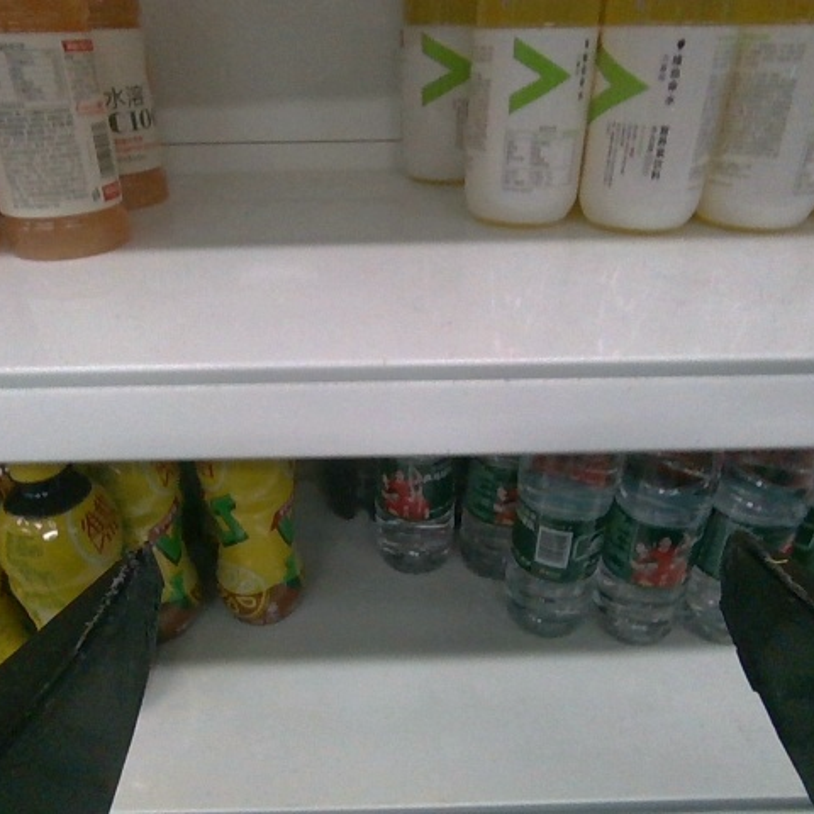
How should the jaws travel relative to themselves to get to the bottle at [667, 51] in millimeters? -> To get to the bottle at [667, 51]: 132 mm right, 60 mm up and 295 mm forward.
